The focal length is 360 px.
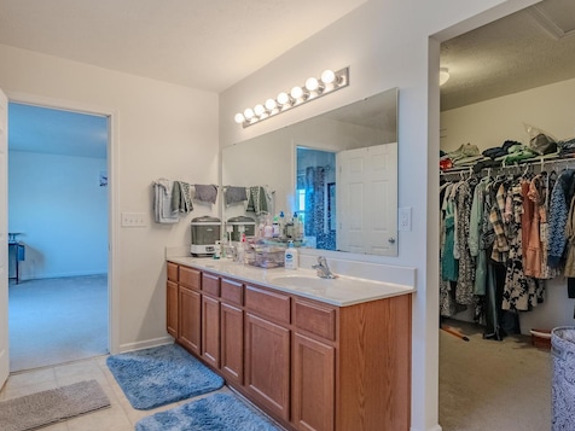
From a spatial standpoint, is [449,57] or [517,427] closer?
[517,427]

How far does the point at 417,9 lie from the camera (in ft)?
6.15

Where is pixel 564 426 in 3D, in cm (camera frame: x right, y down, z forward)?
(128, 98, 171)

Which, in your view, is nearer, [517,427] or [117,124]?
[517,427]

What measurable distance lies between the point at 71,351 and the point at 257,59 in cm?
289

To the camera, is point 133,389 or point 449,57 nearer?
point 133,389

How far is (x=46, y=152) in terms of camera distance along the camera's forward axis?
20.9ft

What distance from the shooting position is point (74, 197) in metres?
6.77

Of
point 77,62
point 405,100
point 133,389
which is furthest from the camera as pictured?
point 77,62

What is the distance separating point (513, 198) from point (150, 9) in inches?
125

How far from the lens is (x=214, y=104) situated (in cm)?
353

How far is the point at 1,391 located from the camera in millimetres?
2191

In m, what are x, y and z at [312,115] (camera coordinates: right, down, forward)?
(0.16, -0.69, 2.53)

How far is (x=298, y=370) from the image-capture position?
171cm

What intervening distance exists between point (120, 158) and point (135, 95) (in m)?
0.58

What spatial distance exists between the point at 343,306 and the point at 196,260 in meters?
1.78

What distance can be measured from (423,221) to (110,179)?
244 centimetres

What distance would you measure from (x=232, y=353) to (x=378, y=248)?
1.11 meters

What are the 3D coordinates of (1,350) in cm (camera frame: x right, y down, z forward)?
(-191, 91, 223)

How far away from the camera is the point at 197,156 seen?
3.40 metres

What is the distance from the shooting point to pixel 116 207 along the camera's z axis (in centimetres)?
293

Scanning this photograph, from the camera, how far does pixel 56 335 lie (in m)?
3.31

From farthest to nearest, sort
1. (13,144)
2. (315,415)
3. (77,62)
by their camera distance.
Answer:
1. (13,144)
2. (77,62)
3. (315,415)
